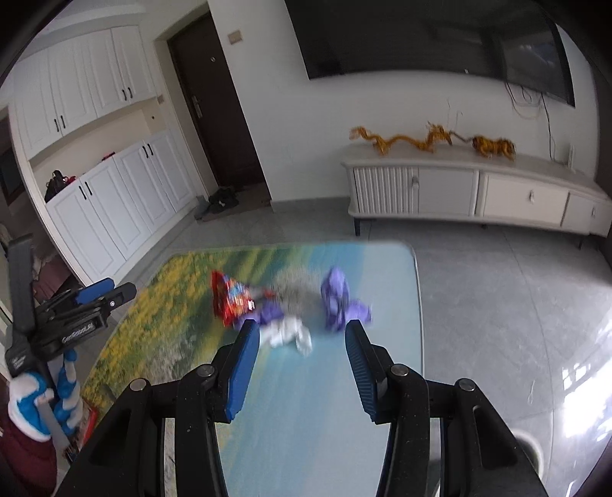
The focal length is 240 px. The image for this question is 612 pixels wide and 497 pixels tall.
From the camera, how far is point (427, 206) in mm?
948

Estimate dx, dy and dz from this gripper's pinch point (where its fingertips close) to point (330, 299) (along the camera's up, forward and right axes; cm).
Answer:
(-0.1, 14.1, 3.2)

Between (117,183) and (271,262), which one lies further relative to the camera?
(117,183)

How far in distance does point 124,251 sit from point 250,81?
1610 millimetres

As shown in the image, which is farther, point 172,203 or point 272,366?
point 172,203

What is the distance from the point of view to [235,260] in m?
0.461

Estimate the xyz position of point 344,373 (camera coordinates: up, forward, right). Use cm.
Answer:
(-12.0, 24.2, 4.7)

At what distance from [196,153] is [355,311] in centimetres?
242.9

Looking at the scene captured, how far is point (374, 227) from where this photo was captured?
122.0cm

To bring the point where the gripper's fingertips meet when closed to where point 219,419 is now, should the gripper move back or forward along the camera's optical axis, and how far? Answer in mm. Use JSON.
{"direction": "back", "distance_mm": 65}

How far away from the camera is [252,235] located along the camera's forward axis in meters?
1.495

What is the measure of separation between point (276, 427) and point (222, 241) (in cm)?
147.6

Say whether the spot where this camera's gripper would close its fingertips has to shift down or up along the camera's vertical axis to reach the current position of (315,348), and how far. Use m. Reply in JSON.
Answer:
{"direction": "down", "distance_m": 0.064}

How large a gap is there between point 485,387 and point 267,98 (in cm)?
164.7

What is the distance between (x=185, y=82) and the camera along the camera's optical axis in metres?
1.601

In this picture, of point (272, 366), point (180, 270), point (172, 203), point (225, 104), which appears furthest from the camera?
point (172, 203)

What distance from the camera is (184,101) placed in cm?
172.0

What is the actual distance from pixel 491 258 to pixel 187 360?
47.27 inches

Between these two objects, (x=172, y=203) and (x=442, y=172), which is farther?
(x=172, y=203)

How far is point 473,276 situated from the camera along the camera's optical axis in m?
0.805

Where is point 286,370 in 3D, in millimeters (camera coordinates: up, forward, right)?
(-124, 262, -19)

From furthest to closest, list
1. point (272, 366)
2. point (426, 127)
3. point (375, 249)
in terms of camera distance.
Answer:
point (426, 127) > point (375, 249) > point (272, 366)

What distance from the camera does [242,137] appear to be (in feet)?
6.329

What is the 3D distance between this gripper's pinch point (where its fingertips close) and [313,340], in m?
0.167

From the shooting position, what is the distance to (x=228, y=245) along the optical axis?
4.868ft

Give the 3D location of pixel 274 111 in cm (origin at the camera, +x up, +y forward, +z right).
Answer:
(88.9, 113.3, -16.1)

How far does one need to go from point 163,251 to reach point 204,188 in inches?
33.18
